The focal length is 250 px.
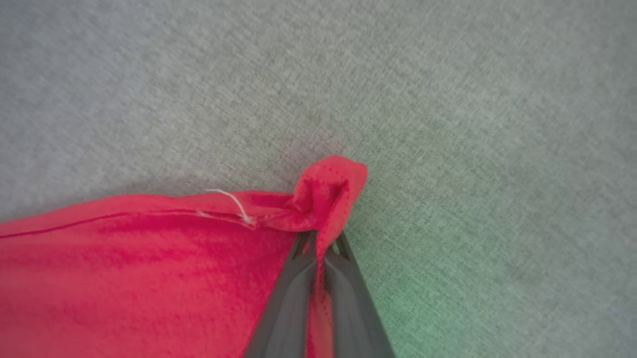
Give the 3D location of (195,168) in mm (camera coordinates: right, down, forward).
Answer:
(-42, -4, 84)

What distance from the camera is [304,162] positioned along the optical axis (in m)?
0.086

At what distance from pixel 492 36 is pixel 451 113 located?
0.109 feet

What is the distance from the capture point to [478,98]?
3.48 inches

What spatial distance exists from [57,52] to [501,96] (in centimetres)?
15.6

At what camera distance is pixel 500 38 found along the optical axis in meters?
0.089

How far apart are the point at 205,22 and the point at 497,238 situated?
0.424ft

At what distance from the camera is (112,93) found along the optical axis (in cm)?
8.1

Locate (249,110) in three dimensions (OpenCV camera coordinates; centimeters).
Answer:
(-2.3, -2.3, 8.3)

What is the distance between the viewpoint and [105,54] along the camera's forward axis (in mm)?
80

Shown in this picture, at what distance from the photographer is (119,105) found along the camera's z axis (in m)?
0.081

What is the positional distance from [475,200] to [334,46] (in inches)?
2.93

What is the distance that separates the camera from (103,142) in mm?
82

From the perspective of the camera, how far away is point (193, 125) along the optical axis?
0.083 metres

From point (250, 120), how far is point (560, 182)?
4.67 inches

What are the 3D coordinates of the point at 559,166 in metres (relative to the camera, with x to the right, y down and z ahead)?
(0.093, -0.005, 0.093)

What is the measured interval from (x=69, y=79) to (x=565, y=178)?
0.183 metres

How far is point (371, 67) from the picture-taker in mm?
85
